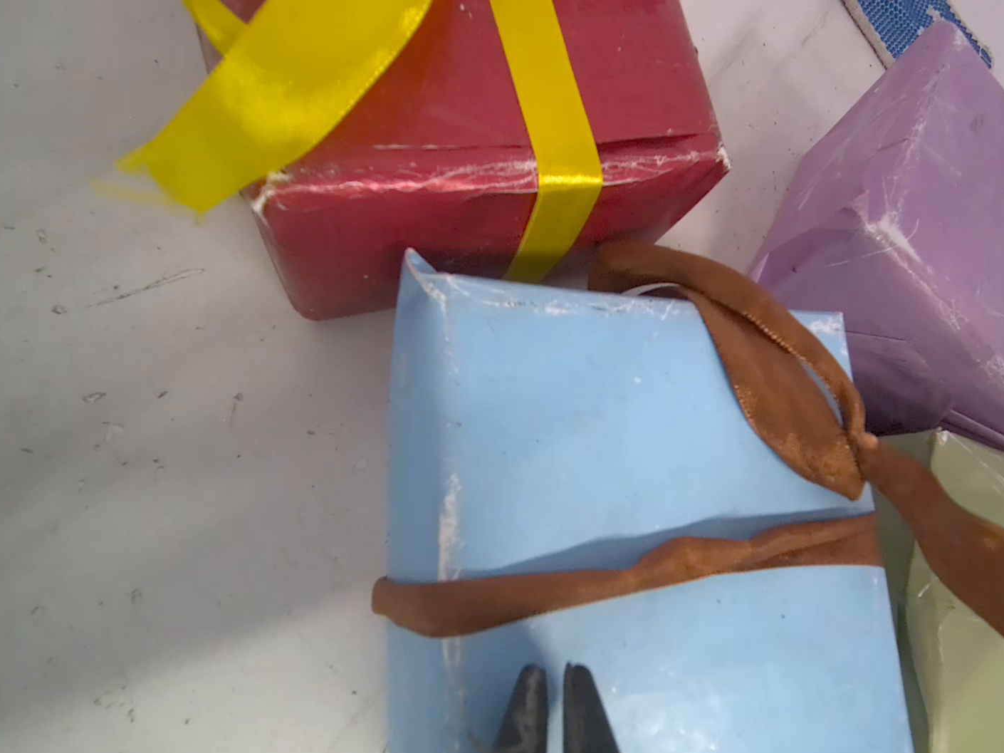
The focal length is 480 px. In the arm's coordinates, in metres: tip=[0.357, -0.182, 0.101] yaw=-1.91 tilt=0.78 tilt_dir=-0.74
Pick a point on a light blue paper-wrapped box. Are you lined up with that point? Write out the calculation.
Light blue paper-wrapped box: at (576, 443)
Going straight down, the gripper lands at: (553, 686)
Error right in the image ≈ 0.005 m
Error up in the image ≈ 0.048 m
Image right, in the arm's axes = (cos(yaw), sin(yaw)) = (cos(-1.91), sin(-1.91)) = (-0.333, -0.943)
Image up, in the arm's axes = (-sin(yaw), cos(yaw)) = (0.943, -0.333)
Move = error right × image right + error up × image up = 0.005 × (-0.333, -0.943) + 0.048 × (0.943, -0.333) = (0.044, -0.021) m
Goal = tip + move = (0.357, -0.182) + (0.044, -0.021) = (0.401, -0.203) m
Length of the move = √(0.044² + (-0.021)²) = 0.049 m
Lined up (within 0.02 m)? 0.049 ≥ 0.02, so no
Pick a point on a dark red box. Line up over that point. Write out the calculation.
Dark red box: at (419, 176)
Going straight down, the gripper lands at: (553, 686)
Error right in the image ≈ -0.034 m
Error up in the image ≈ 0.105 m
Image right, in the arm's axes = (cos(yaw), sin(yaw)) = (cos(-1.91), sin(-1.91)) = (-0.333, -0.943)
Image up, in the arm's axes = (-sin(yaw), cos(yaw)) = (0.943, -0.333)
Move = error right × image right + error up × image up = -0.034 × (-0.333, -0.943) + 0.105 × (0.943, -0.333) = (0.110, -0.003) m
Goal = tip + move = (0.357, -0.182) + (0.110, -0.003) = (0.467, -0.185) m
Length of the move = √(0.110² + (-0.003)²) = 0.110 m
Lined up already (within 0.02 m)? 0.110 ≥ 0.02, so no
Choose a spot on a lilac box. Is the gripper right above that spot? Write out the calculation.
Lilac box: at (937, 233)
Going straight down, the gripper lands at: (553, 686)
Error right in the image ≈ 0.152 m
Error up in the image ≈ 0.132 m
Image right, in the arm's axes = (cos(yaw), sin(yaw)) = (cos(-1.91), sin(-1.91)) = (-0.333, -0.943)
Image up, in the arm's axes = (-sin(yaw), cos(yaw)) = (0.943, -0.333)
Move = error right × image right + error up × image up = 0.152 × (-0.333, -0.943) + 0.132 × (0.943, -0.333) = (0.074, -0.187) m
Goal = tip + move = (0.357, -0.182) + (0.074, -0.187) = (0.431, -0.369) m
Length of the move = √(0.074² + (-0.187)²) = 0.201 m
Lined up (within 0.02 m)? 0.201 ≥ 0.02, so no
